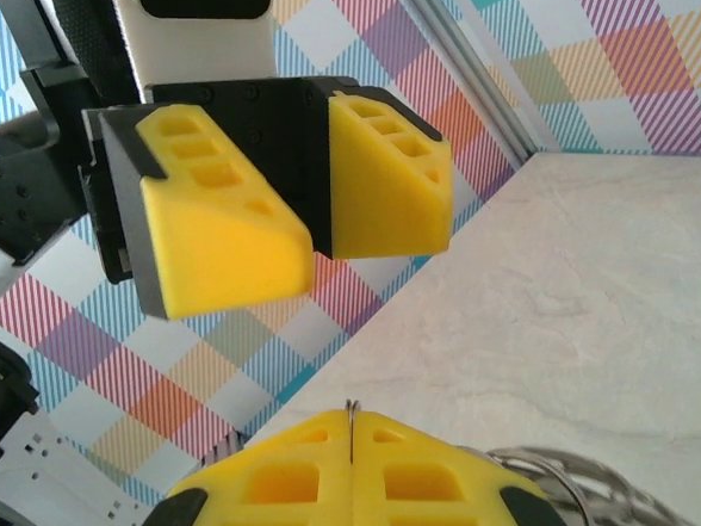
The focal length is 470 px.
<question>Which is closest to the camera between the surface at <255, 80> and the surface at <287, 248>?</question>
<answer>The surface at <287, 248></answer>
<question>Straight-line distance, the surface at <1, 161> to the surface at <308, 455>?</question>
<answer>21.9 cm</answer>
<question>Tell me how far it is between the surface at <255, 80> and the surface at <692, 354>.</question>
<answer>42.1 cm</answer>
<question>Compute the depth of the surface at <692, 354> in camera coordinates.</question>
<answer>39.4 cm</answer>
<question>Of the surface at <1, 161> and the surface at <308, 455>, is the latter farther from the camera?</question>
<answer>No</answer>
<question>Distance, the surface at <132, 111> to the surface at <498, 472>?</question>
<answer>11.9 cm</answer>
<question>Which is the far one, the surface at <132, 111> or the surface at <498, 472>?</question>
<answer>The surface at <132, 111></answer>
